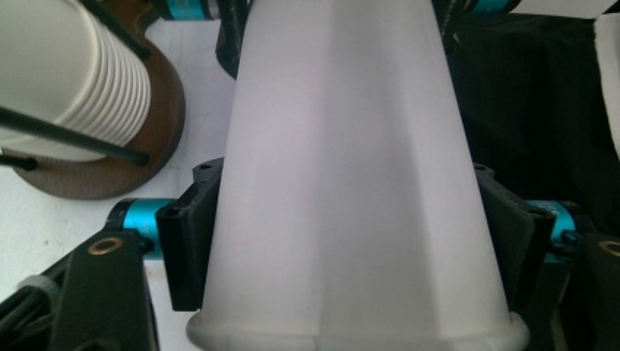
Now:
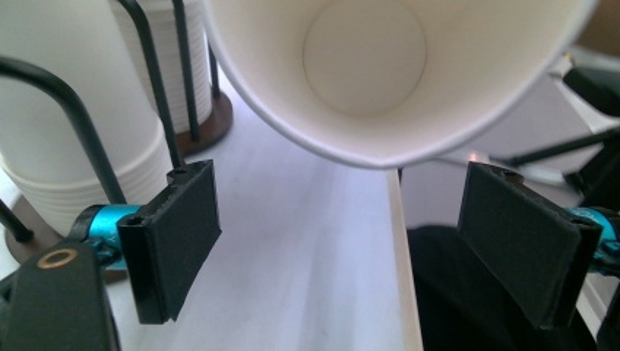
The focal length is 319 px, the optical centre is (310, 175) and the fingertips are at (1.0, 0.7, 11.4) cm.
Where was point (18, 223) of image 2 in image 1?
[16, 159]
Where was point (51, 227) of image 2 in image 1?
[47, 154]
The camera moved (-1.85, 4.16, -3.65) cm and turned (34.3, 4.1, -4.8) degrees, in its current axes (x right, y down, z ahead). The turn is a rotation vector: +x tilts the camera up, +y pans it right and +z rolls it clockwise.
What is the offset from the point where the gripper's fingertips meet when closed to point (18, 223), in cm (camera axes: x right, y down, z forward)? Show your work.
Same point in image 1: (16, 159)
Lens distortion: small
With the camera's turn undone = (16, 159) rotated by (-34.3, -4.1, 4.8) degrees = (-84, 342)
Parallax in y = 342 - 223 = 119 px
Pixels from centre = 342 - 175 = 167 px
Depth = (focal length * move down - pixels from centre * move ahead) / parallax = (319 * 4.16 - 167 * (-3.65)) / 119 = (1327.04 - (-609.55)) / 119 = 1936.59 / 119 = 16.3 cm
Right of the camera ~ -15.1 cm
Down from the camera ~ 2.4 cm
Offset = (right, down, depth) - fingertips = (-15.1, 2.4, 16.3) - (1.0, 0.7, 11.4) = (-16.1, 1.7, 4.9) cm
Would closing now pinch that exact spot? no
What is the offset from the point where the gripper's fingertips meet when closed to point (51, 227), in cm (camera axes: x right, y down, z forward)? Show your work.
Same point in image 1: (47, 154)
Lens distortion: small
With the camera's turn undone = (47, 154) rotated by (-34.3, -4.1, 4.8) degrees = (-41, 339)
Parallax in y = 339 - 227 = 112 px
Pixels from centre = 339 - 175 = 164 px
Depth = (focal length * move down - pixels from centre * move ahead) / parallax = (319 * 4.16 - 164 * (-3.65)) / 112 = (1327.04 - (-598.6)) / 112 = 1925.64 / 112 = 17.2 cm
Right of the camera = (x - centre x) * depth / focal length = (51 - 310) * 17.2 / 319 = -14.0 cm
Down from the camera = (y - centre y) * depth / focal length = (227 - 175) * 17.2 / 319 = 2.8 cm
Offset = (right, down, depth) - fingertips = (-14.0, 2.8, 17.2) - (1.0, 0.7, 11.4) = (-15.0, 2.1, 5.8) cm
Would closing now pinch that exact spot? no
